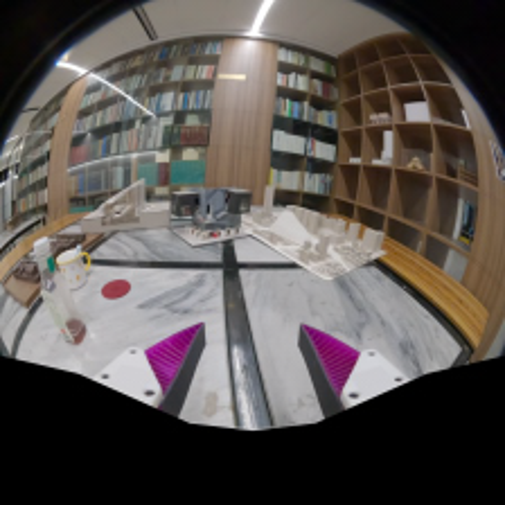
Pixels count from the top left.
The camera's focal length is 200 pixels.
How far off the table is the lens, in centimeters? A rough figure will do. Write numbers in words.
twenty-eight centimetres

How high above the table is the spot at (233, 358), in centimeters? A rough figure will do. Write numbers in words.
zero centimetres

